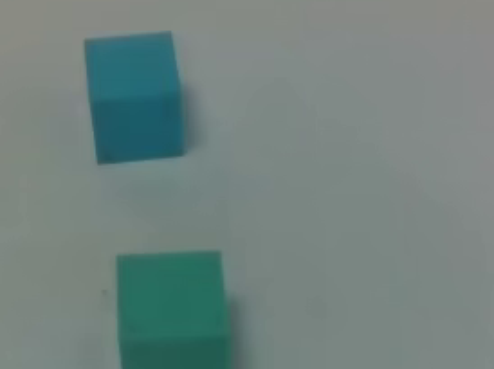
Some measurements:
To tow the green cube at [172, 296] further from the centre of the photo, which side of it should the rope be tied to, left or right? left
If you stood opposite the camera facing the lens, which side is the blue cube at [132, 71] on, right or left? right
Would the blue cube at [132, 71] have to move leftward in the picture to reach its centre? no
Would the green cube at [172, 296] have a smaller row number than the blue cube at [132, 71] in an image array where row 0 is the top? no
